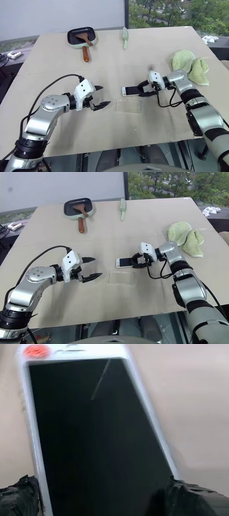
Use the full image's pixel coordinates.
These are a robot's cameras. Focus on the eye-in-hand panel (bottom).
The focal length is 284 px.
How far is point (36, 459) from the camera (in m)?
0.11
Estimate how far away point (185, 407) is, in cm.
13.4
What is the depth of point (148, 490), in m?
0.10
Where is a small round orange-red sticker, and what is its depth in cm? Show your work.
Location: (36, 350)
Edges: (23, 352), (49, 350)
Span in the image = sqrt((49 - 23)^2 + (352 - 350)^2) = 26 px
Actual span: about 1.3 cm
Depth = focal length * actual span / span in the image = 284 * 1.3 / 26 = 14.2 cm
